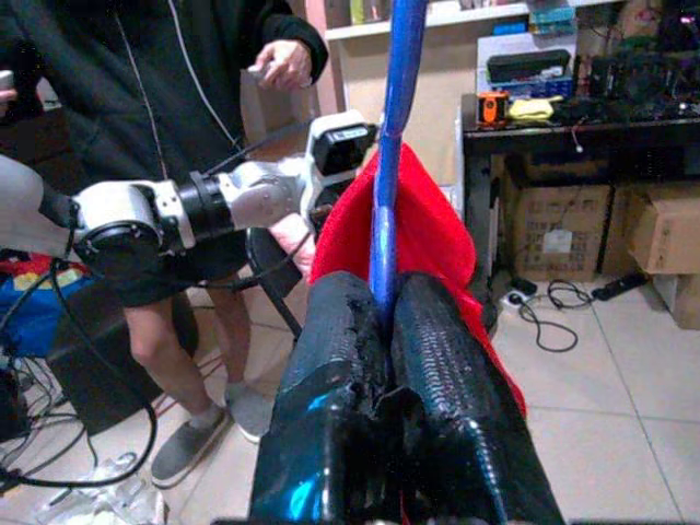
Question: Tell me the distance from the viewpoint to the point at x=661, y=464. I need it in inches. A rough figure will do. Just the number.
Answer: 38

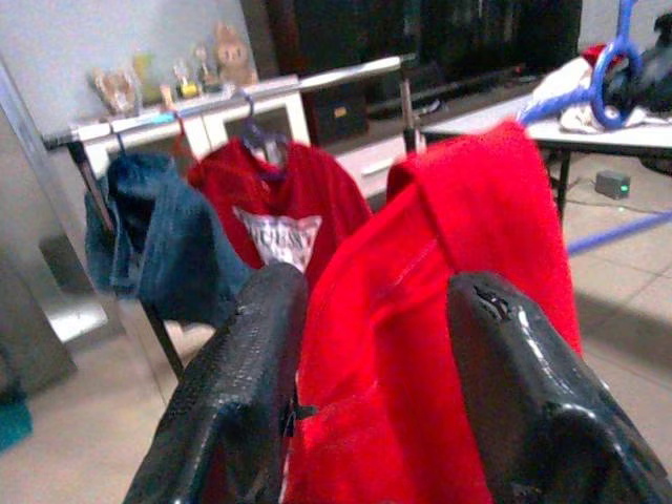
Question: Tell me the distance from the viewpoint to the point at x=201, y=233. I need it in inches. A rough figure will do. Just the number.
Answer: 28

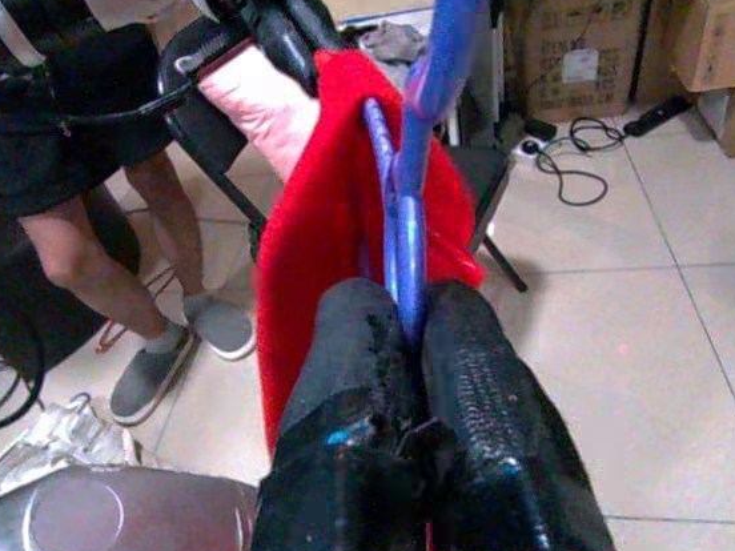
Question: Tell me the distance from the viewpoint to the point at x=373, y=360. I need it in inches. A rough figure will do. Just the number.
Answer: 3

